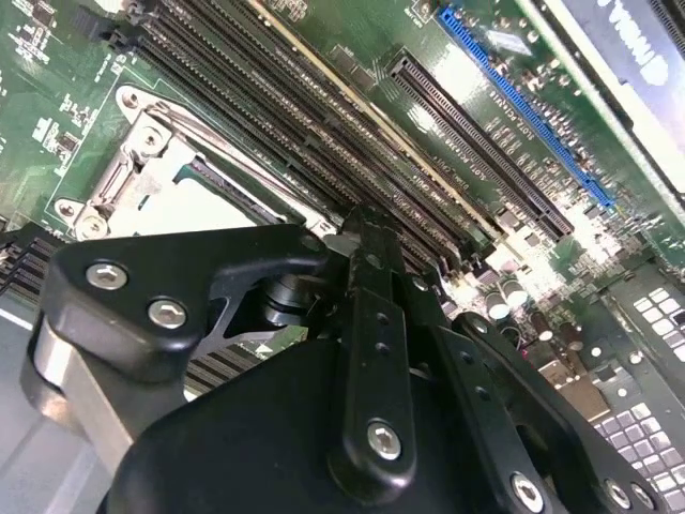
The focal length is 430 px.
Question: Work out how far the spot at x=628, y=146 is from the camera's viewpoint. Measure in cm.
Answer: 7.5 centimeters

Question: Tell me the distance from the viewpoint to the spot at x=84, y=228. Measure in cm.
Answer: 16.5 centimeters

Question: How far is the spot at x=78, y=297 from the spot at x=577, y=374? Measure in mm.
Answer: 196 millimeters

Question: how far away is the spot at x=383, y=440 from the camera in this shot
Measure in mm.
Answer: 63 millimeters

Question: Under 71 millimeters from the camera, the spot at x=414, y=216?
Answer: no

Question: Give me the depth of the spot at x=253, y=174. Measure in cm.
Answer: 15.3 centimeters

